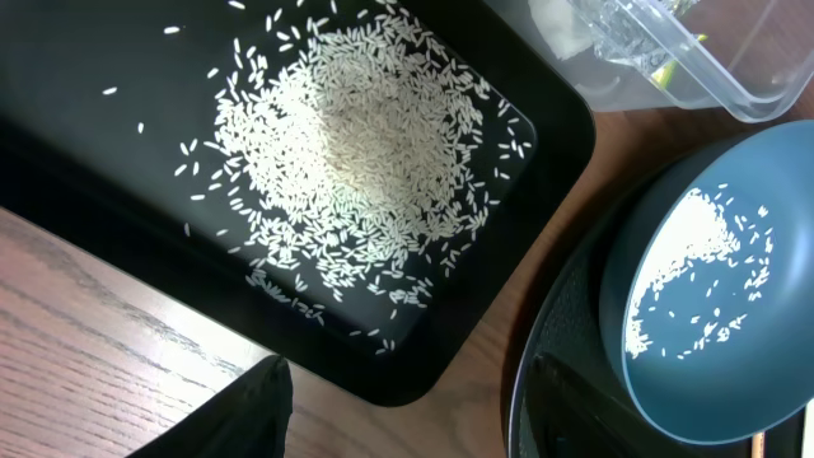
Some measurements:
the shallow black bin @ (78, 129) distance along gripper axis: 0.125 m.
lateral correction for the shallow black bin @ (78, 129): Left.
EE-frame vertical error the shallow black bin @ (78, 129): 0.030 m up.
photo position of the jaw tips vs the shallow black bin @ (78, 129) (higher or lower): Lower.
